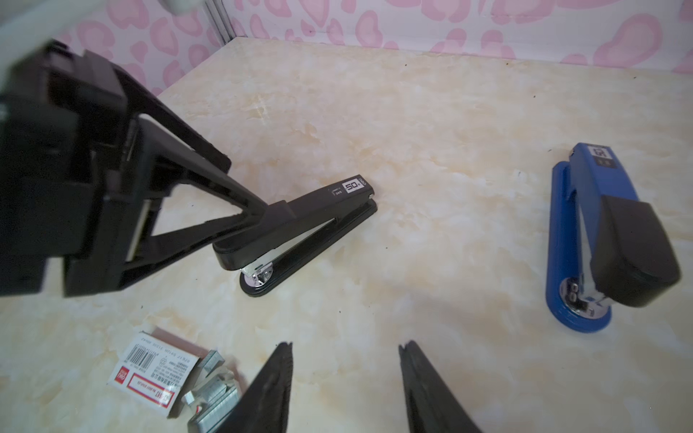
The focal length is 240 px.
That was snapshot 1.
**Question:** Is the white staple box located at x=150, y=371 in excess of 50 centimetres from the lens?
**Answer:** No.

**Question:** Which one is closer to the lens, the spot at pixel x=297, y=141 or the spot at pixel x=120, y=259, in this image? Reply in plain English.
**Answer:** Comparing how far the spot at pixel x=297, y=141 and the spot at pixel x=120, y=259 are from the camera, the nearer is the spot at pixel x=120, y=259.

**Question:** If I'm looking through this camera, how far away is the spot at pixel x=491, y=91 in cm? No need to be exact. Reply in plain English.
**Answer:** The distance between the lens and the spot at pixel x=491, y=91 is 33 centimetres.

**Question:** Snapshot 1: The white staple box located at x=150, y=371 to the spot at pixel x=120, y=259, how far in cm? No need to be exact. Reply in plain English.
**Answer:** Between the white staple box located at x=150, y=371 and the spot at pixel x=120, y=259, the distance is 16 centimetres.

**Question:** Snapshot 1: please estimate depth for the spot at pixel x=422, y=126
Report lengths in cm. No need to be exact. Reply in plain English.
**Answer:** Seen from the camera, the spot at pixel x=422, y=126 lies at a depth of 32 centimetres.

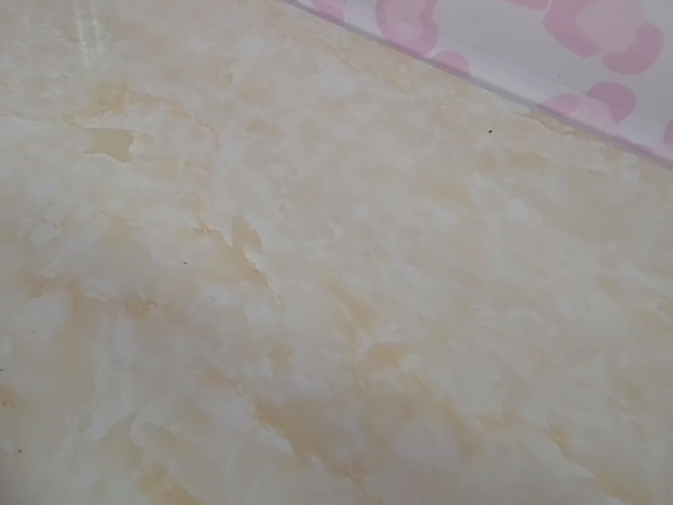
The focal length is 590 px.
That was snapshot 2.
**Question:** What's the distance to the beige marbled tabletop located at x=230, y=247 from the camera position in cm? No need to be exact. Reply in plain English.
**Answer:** Seen from the camera, the beige marbled tabletop located at x=230, y=247 lies at a depth of 32 centimetres.

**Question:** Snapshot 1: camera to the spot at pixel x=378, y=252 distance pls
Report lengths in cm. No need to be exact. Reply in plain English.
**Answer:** Looking through the camera, the spot at pixel x=378, y=252 is about 23 centimetres away.

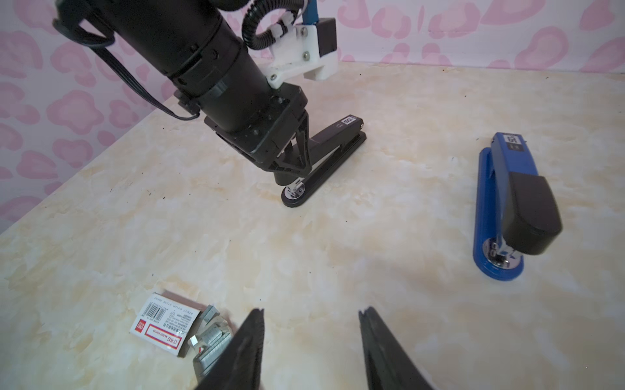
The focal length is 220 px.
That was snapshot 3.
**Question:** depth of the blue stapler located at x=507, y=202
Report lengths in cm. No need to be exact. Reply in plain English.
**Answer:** The distance between the lens and the blue stapler located at x=507, y=202 is 18 centimetres.

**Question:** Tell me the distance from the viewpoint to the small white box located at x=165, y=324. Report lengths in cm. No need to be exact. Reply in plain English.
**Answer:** The small white box located at x=165, y=324 is at a depth of 23 centimetres.

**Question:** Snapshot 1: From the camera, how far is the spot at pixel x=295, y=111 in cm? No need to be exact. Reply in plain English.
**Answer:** The distance between the camera and the spot at pixel x=295, y=111 comes out to 38 centimetres.

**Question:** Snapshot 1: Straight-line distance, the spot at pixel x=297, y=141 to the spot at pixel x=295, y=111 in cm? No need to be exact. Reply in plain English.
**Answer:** The estimated distance from the spot at pixel x=295, y=111 to the spot at pixel x=297, y=141 is 7 centimetres.

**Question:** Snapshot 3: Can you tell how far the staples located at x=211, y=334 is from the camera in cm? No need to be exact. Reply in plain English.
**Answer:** From the look of it, the staples located at x=211, y=334 are 22 centimetres from the camera.

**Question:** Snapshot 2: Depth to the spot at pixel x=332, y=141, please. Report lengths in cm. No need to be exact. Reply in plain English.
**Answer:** The spot at pixel x=332, y=141 has a depth from the camera of 39 centimetres.

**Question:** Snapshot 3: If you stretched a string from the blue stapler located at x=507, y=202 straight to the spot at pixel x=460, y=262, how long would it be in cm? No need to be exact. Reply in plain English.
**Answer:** The vector from the blue stapler located at x=507, y=202 to the spot at pixel x=460, y=262 has a length of 7 centimetres.

